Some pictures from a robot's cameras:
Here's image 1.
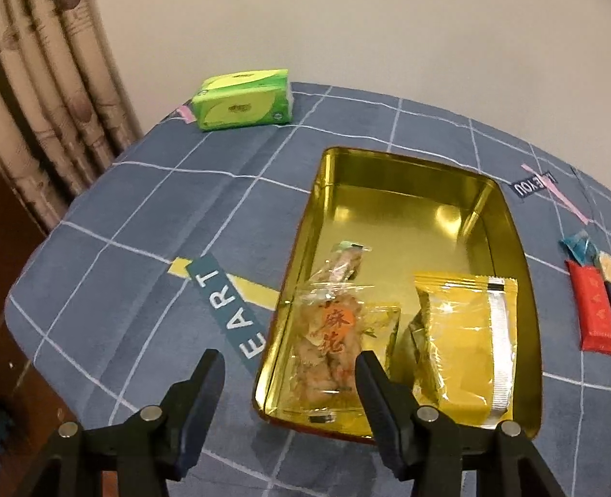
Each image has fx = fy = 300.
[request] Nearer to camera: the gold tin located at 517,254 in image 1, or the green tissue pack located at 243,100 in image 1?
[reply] the gold tin
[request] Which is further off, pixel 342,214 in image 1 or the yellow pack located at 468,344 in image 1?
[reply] pixel 342,214 in image 1
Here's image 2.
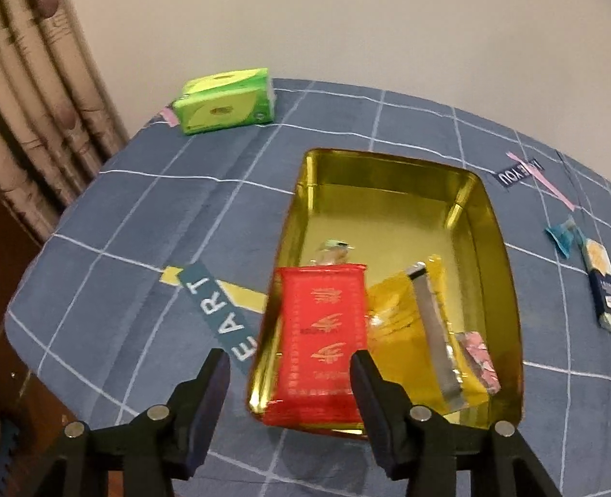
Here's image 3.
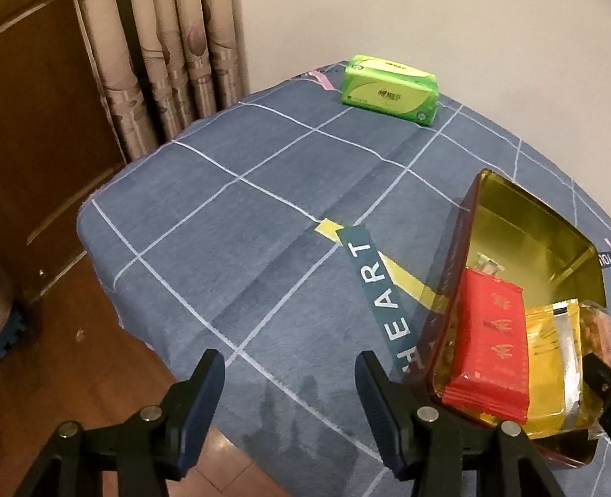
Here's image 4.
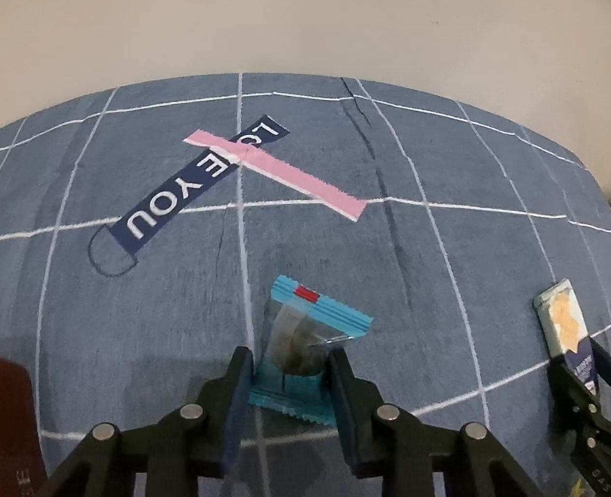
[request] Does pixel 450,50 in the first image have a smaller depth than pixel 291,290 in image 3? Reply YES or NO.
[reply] NO
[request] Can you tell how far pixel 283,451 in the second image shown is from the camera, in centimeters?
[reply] 16.6 centimeters
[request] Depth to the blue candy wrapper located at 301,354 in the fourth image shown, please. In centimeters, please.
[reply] 11.3 centimeters
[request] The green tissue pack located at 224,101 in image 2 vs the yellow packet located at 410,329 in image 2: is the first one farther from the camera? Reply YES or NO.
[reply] YES
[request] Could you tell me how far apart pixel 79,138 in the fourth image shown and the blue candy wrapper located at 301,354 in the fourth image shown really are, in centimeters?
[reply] 24.3 centimeters
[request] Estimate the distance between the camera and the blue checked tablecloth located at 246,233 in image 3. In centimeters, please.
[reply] 24.7 centimeters
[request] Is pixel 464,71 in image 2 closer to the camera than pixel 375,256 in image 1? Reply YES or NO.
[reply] NO
